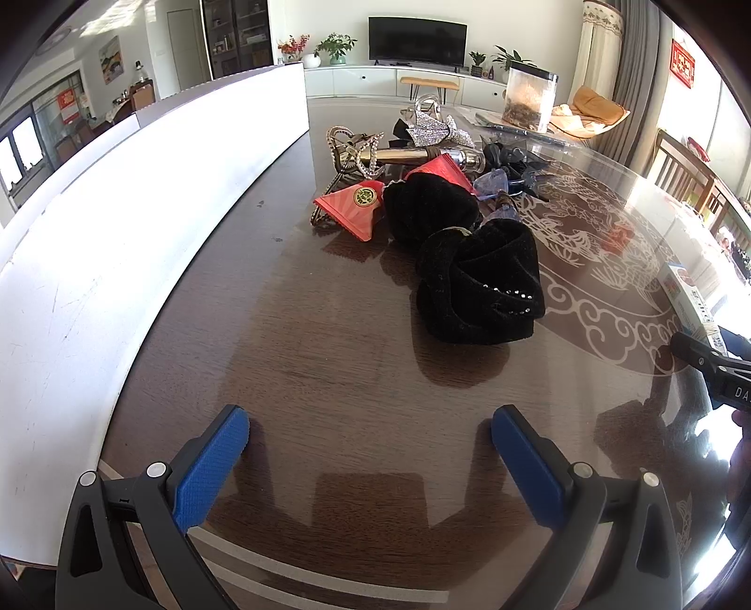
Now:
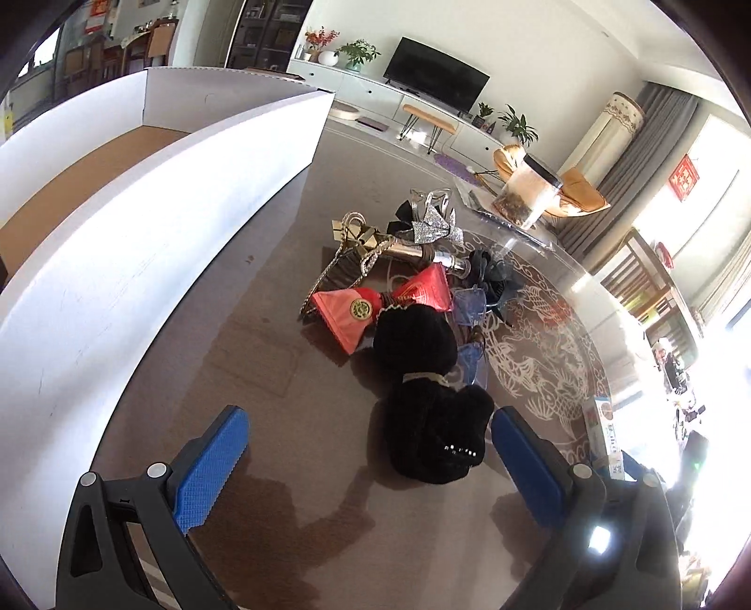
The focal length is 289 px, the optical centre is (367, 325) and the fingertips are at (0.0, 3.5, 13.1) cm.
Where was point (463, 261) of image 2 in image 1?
[476, 155]
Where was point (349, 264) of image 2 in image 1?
[353, 176]
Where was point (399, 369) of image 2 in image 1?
[418, 240]
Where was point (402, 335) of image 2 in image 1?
[410, 205]
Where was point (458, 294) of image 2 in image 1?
[479, 181]
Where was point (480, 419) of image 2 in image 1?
[519, 253]
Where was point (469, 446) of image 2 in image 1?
[518, 286]
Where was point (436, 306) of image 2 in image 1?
[445, 178]
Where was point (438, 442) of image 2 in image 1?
[472, 284]
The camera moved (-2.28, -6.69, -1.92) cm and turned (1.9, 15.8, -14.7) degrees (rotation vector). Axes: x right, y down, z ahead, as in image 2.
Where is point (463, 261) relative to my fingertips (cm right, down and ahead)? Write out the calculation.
Match in image 1: (476, 155)
Lens distortion: too large to triangulate
Depth by eye ~ 27.7 cm
Right of the camera ~ 9.7 cm
Down from the camera ~ -6.5 cm
From the fingertips = (right, down, depth) - fingertips = (9.7, -6.5, 27.7) - (0.0, 3.5, 13.1) = (9.7, -10.0, 14.6) cm
Would closing now pinch that exact spot? no
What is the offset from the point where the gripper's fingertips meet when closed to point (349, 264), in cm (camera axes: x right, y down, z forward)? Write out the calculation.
Match in image 1: (353, 176)
Lens distortion: too large to triangulate
Depth by eye ~ 21.6 cm
Right of the camera = (x - centre x) * depth / focal length = (349 - 367) * 21.6 / 289 = -1.3 cm
Down from the camera = (y - centre y) * depth / focal length = (264 - 325) * 21.6 / 289 = -4.6 cm
From the fingertips = (right, down, depth) - fingertips = (-1.3, -4.6, 21.6) - (0.0, 3.5, 13.1) = (-1.3, -8.1, 8.5) cm
Would closing now pinch that exact spot? no
